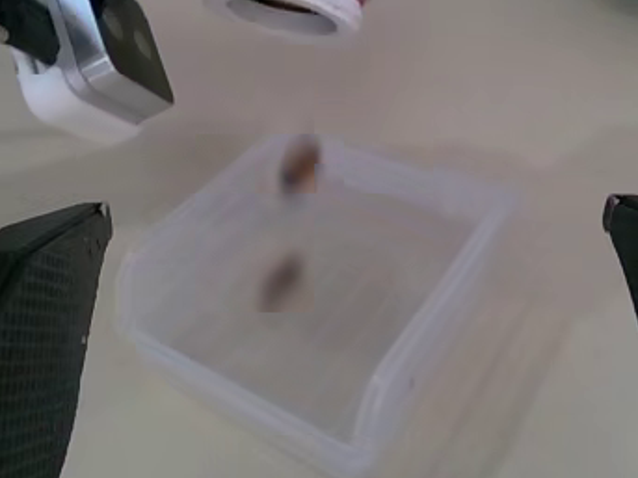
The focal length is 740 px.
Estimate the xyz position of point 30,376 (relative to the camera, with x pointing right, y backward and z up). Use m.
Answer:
(-0.029, -0.075, -0.014)

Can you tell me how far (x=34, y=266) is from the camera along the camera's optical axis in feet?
0.25

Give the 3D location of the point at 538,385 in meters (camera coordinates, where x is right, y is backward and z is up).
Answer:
(0.073, -0.252, -0.048)

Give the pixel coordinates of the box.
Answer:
(436, 333)

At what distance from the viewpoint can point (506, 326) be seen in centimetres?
26.9

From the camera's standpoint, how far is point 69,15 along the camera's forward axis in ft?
0.60

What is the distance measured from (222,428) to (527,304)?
11.9 centimetres

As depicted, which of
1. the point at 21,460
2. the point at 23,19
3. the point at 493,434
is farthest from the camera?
the point at 493,434

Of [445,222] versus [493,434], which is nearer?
[493,434]

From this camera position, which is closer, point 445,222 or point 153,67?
point 153,67

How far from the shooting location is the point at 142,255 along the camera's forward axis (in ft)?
0.96

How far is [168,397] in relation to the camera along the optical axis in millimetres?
251

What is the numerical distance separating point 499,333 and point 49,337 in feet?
0.69

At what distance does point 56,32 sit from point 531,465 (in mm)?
185

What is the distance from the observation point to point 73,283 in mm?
89

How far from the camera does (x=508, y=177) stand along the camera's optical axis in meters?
0.33

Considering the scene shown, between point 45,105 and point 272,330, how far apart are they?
0.12 meters

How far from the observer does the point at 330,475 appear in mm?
230
